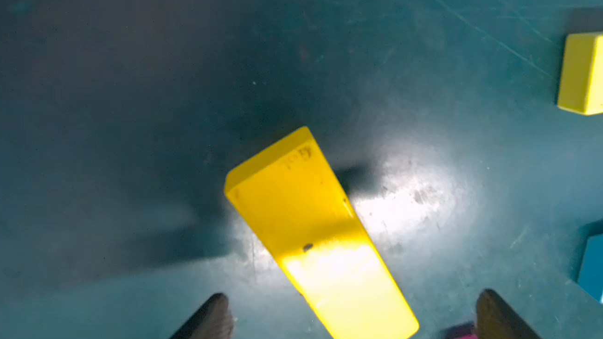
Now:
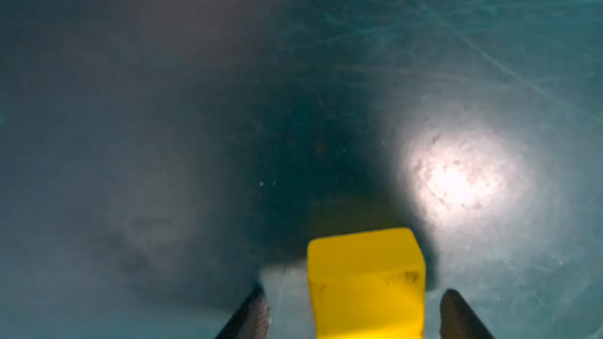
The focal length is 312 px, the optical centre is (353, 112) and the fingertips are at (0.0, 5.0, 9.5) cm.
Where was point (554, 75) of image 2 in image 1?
[469, 7]
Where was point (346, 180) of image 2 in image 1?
[323, 83]
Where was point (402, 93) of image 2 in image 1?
[365, 12]
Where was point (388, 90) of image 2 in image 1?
[355, 8]
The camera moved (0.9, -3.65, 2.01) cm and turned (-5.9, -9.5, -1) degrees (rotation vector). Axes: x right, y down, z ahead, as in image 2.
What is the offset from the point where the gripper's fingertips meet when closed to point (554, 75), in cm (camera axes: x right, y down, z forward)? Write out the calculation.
Match in image 1: (469, 7)
Lens distortion: small
Corrected for the turn = (469, 7) rotated by (5.9, 9.5, 1) degrees = (542, -38)
Disparity in y = -38 - 75 = -113 px
Pixels from centre = -38 - 112 = -150 px
Depth = (focal length × move down - pixels from centre × move ahead) / disparity = (312 × (-3.65) - (-150) × 2.01) / (-113) = (-1138.8 - (-301.5)) / (-113) = -837.3 / (-113) = 7.4 cm
Right of the camera = (x - centre x) × depth / focal length = (554 - 353) × 7.4 / 312 = 4.8 cm
Down from the camera = (y - centre y) × depth / focal length = (75 - 112) × 7.4 / 312 = -0.9 cm
From the fingertips = (right, down, depth) - fingertips = (4.8, -0.9, 7.4) - (0.0, 5.0, 9.5) = (4.8, -5.9, -2.1) cm
Would closing now pinch that exact spot? no
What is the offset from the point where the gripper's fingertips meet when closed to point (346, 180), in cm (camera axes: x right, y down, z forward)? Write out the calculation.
Match in image 1: (323, 83)
Lens distortion: small
Corrected for the turn = (323, 83) rotated by (5.9, 9.5, 1) degrees = (376, 50)
Disparity in y = 50 - 180 = -130 px
Pixels from centre = 50 - 112 = -62 px
Depth = (focal length × move down - pixels from centre × move ahead) / disparity = (312 × (-3.65) - (-62) × 2.01) / (-130) = (-1138.8 - (-124.62)) / (-130) = -1014.18 / (-130) = 7.8 cm
Right of the camera = (x - centre x) × depth / focal length = (346 - 353) × 7.8 / 312 = -0.2 cm
Down from the camera = (y - centre y) × depth / focal length = (180 - 112) × 7.8 / 312 = 1.7 cm
From the fingertips = (right, down, depth) - fingertips = (-0.2, 1.7, 7.8) - (0.0, 5.0, 9.5) = (-0.2, -3.3, -1.7) cm
Would closing now pinch that exact spot? no
